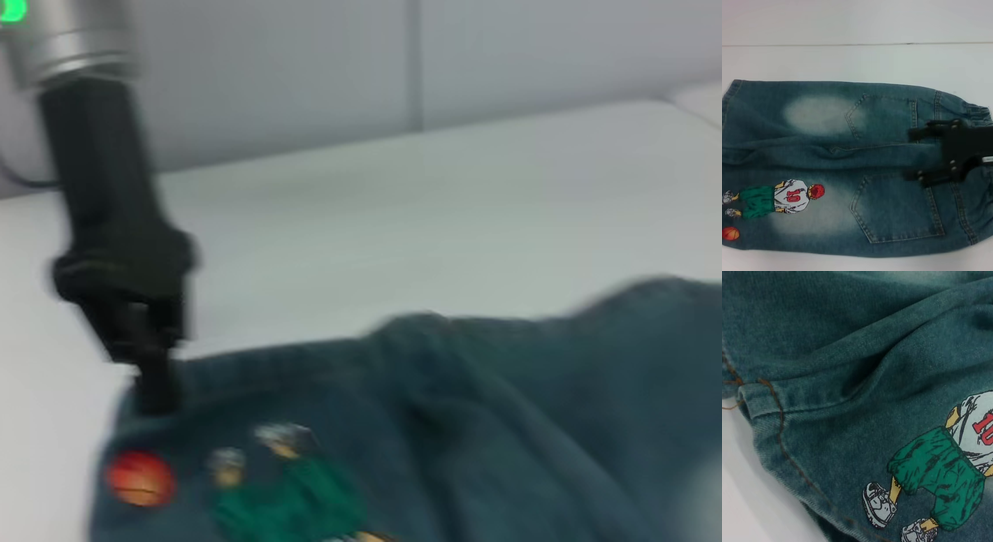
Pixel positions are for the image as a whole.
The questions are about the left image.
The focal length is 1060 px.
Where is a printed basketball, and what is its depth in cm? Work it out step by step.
Position in the image: (139, 481)
Edge pixels: (106, 478), (174, 478)
Span in the image = 174 - 106 = 68 px
Real span ≈ 2.7 cm
Distance = focal length · real span / span in the image = 1060 · 2.7 / 68 = 42.1 cm
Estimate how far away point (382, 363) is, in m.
0.479
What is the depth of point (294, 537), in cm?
39.7
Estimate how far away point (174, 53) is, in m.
0.761
